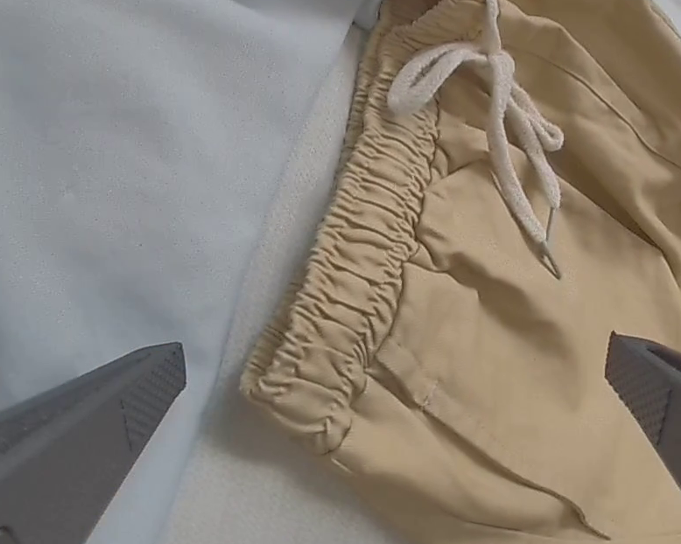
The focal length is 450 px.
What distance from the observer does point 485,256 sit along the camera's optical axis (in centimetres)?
15.7

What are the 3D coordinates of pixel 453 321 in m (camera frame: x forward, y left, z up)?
(0.146, -0.035, -0.017)

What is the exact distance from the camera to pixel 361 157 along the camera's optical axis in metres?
0.143

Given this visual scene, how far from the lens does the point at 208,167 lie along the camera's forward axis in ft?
0.382

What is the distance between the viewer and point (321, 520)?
0.130 meters

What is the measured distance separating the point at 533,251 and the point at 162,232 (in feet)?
0.467

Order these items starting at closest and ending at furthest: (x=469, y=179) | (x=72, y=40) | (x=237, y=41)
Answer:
(x=72, y=40)
(x=237, y=41)
(x=469, y=179)

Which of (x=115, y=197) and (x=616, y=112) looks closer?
(x=115, y=197)

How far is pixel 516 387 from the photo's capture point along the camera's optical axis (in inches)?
6.44

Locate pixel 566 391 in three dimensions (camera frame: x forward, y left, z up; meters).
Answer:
(0.181, -0.092, -0.054)

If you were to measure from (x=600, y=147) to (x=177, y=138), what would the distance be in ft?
0.591

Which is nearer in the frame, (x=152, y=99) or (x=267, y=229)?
(x=152, y=99)

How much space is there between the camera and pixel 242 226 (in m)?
0.125

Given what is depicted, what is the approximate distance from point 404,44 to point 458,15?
0.024 metres

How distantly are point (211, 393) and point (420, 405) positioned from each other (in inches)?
2.18

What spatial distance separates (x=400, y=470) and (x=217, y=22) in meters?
0.131

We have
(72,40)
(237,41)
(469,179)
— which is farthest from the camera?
(469,179)

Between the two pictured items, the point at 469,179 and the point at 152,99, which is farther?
the point at 469,179

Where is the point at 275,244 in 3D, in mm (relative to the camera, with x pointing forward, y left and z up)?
(136, 19, 8)

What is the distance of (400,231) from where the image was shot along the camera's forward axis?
0.143 m

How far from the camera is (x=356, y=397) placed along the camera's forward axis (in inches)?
4.69

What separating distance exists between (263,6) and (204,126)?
4.6 cm

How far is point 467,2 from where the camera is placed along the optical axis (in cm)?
14.0
